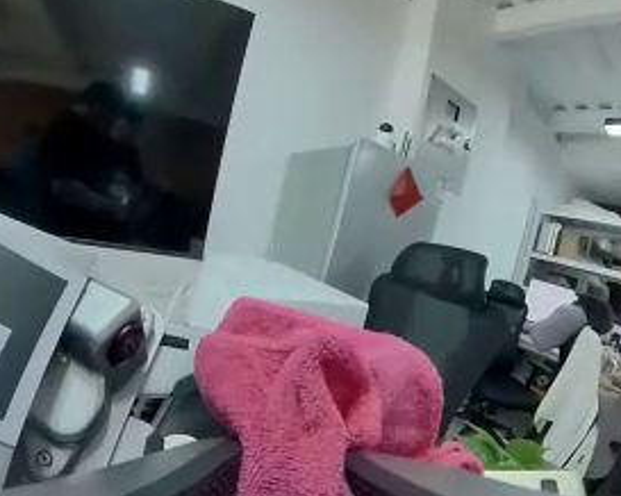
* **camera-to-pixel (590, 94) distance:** 2.41 meters
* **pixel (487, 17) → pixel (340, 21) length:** 1.08 meters
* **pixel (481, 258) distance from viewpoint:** 1.03 meters
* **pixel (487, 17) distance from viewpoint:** 1.93 meters
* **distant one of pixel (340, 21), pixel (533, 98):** Pixel (533, 98)
